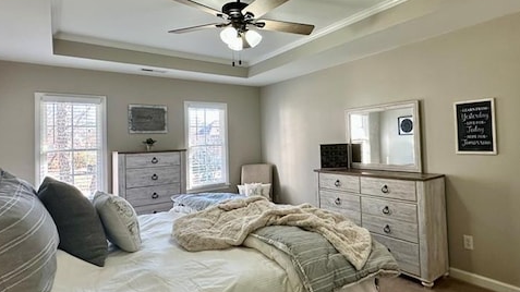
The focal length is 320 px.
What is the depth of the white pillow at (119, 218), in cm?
184.8
